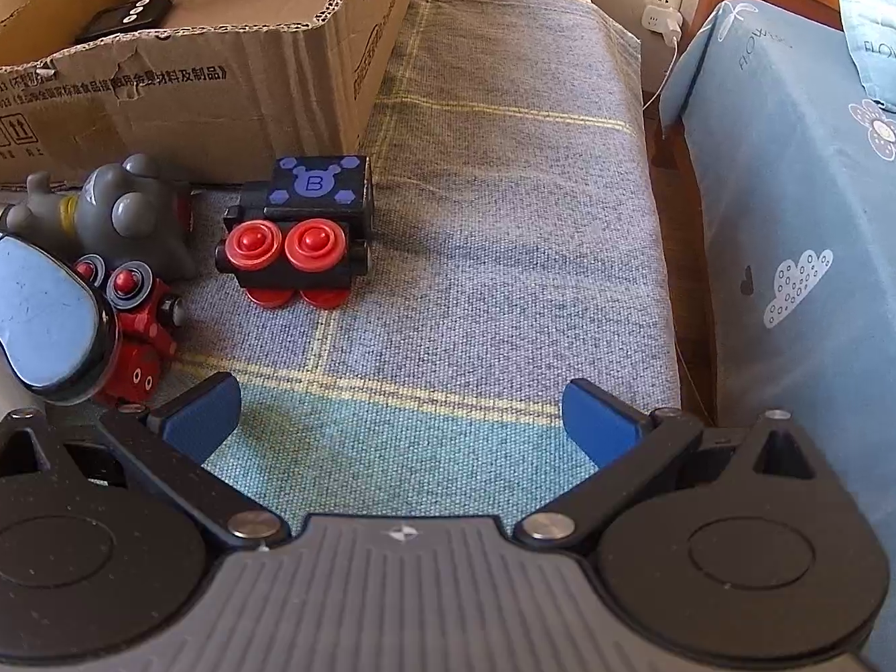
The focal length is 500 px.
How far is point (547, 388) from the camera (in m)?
0.154
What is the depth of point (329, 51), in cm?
15.0
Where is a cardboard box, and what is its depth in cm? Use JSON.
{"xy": [257, 72], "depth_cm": 15.3}
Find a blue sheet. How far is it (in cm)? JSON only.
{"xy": [827, 196], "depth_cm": 39.6}
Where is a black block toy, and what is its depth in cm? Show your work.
Position in the image: (298, 230)
Edge pixels: (227, 231), (371, 232)
Apparent size = √((371 - 227)² + (232 - 231)²) = 144 px
True size ≈ 4.9 cm
Depth = focal length · true size / apparent size = 500 · 4.9 / 144 = 17.0 cm
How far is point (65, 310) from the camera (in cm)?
12.6
